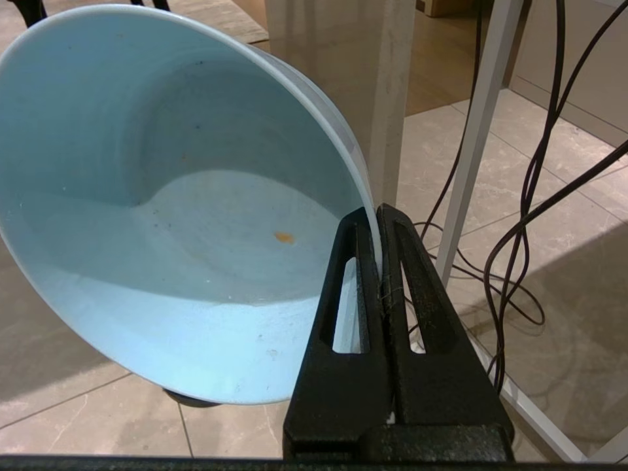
how much farther is the spot at (x=602, y=93) compared to the spot at (x=393, y=129)
Use cm. -> 58
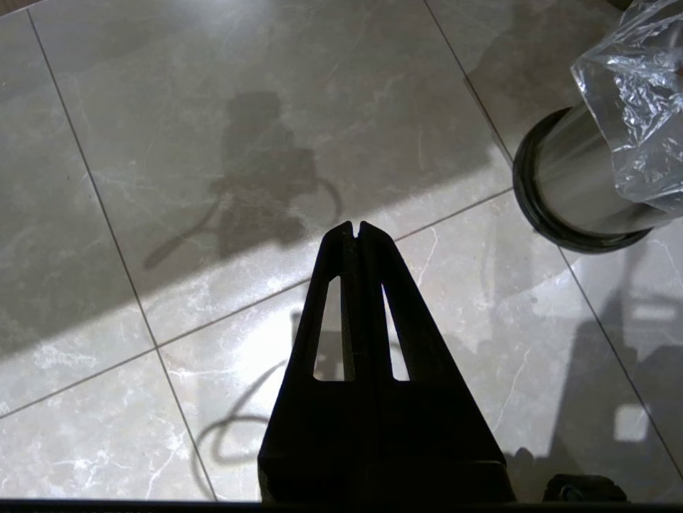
how much farther is the spot at (x=504, y=31) compared to the spot at (x=546, y=423)
Use cm. -> 12
